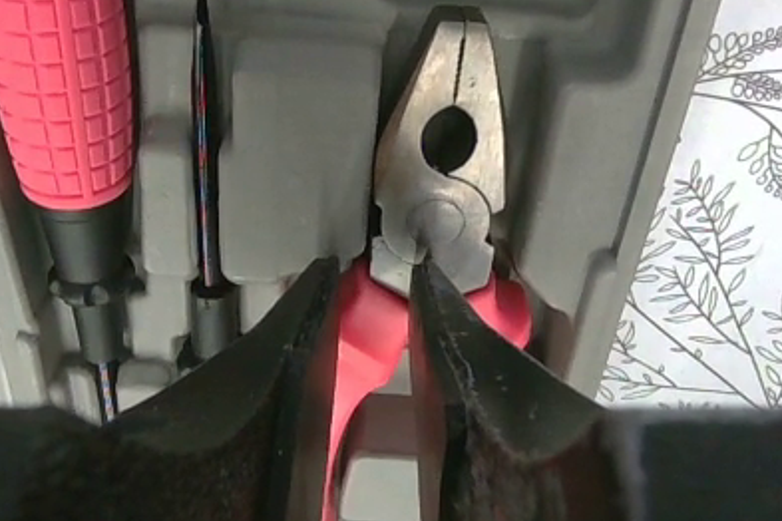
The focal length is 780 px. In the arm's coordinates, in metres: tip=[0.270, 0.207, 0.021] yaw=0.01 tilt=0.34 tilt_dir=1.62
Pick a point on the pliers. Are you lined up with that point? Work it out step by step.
Pliers: at (438, 154)
Where the gripper would land: (373, 275)
Offset right in the picture ≈ 0.012 m
Offset up in the picture ≈ 0.025 m
Picture right, in the arm's axes = (cos(yaw), sin(yaw)) = (cos(0.01), sin(0.01)) = (1.000, 0.010)
Picture up, in the arm's axes = (-sin(yaw), cos(yaw)) = (-0.010, 1.000)
Move = offset right * picture right + offset up * picture up = 0.012 * (1.000, 0.010) + 0.025 * (-0.010, 1.000) = (0.012, 0.025) m
Goal = tip + move = (0.270, 0.207) + (0.012, 0.025) = (0.282, 0.232) m
Distance to move = sqrt(0.012^2 + 0.025^2) = 0.028 m
Lined up (within 0.02 m)? 0.028 >= 0.02, so no
